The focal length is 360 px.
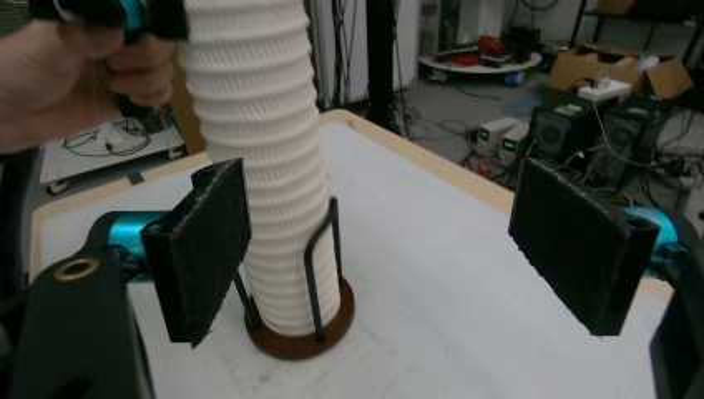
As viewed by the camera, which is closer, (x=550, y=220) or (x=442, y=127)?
(x=550, y=220)

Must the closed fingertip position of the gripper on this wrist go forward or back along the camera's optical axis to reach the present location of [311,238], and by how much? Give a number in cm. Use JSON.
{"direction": "forward", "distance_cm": 14.7}

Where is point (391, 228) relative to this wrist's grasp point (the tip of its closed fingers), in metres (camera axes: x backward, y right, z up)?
(-0.342, 0.040, -0.031)

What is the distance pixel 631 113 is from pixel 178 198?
5.463 ft

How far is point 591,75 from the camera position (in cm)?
219.8

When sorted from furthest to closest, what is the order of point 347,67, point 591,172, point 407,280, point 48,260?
1. point 591,172
2. point 347,67
3. point 48,260
4. point 407,280

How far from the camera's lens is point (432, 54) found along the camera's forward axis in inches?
113.85

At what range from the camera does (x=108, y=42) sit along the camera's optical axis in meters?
0.199

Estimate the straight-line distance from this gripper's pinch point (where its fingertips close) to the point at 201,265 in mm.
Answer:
54

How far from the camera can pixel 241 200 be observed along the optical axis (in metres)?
0.102

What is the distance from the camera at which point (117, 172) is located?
184.8 cm

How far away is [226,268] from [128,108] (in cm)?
24.1

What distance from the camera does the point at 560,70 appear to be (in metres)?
2.331

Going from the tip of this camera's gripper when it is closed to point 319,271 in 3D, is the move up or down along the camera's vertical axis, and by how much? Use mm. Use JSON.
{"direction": "down", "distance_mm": 52}

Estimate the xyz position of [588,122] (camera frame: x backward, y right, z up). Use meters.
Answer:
(-1.453, 0.959, 0.310)

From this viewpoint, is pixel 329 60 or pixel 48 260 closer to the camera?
pixel 48 260

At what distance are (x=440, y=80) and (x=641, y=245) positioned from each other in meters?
3.055

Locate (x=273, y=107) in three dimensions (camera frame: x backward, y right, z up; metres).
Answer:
(-0.210, -0.046, 0.053)

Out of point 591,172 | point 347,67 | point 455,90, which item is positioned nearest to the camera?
point 347,67

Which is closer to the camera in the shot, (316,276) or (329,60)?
(316,276)

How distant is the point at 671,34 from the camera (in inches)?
97.56

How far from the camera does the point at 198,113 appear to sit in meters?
0.220

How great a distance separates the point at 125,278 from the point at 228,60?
15.4 cm

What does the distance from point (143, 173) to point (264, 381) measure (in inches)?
18.31

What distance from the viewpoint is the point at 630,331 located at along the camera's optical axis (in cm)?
32.2

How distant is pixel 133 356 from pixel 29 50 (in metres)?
0.247

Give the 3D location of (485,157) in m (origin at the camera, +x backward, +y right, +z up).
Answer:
(-1.853, 0.687, 0.214)
